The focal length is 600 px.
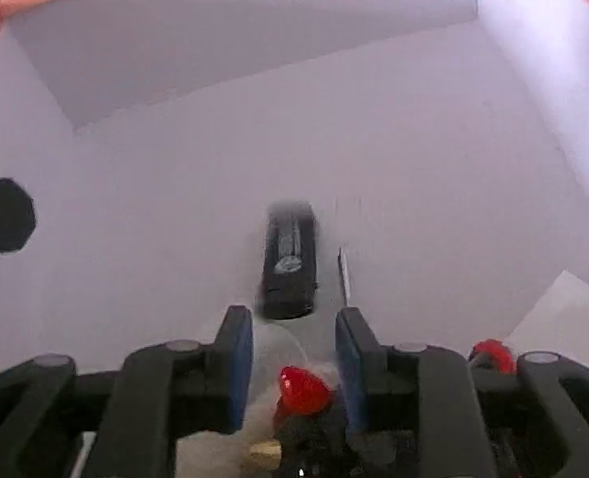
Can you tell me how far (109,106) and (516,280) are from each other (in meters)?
0.255

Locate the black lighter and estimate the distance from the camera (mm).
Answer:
(292, 257), 269 mm

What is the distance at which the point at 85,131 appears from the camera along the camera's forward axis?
0.353 m

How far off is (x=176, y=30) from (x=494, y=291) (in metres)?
0.220

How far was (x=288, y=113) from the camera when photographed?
335 millimetres

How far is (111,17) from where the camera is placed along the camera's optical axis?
305mm

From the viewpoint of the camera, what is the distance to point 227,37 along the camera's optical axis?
329 mm

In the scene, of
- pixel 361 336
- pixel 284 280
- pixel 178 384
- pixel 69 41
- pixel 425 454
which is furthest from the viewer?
pixel 69 41

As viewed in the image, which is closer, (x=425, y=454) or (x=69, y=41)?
(x=425, y=454)

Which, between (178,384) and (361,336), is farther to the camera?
(361,336)

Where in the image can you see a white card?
(578, 325)

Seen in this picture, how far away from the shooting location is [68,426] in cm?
8.2

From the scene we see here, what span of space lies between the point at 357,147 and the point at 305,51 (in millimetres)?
73

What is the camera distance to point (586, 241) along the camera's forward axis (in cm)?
26.4

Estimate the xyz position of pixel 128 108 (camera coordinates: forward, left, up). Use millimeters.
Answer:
(357, 103, 80)

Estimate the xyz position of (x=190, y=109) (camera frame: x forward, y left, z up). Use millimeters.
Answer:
(350, 62, 77)

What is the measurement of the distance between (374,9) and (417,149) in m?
0.087

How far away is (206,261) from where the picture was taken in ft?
0.982

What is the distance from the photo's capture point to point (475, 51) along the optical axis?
0.331 metres
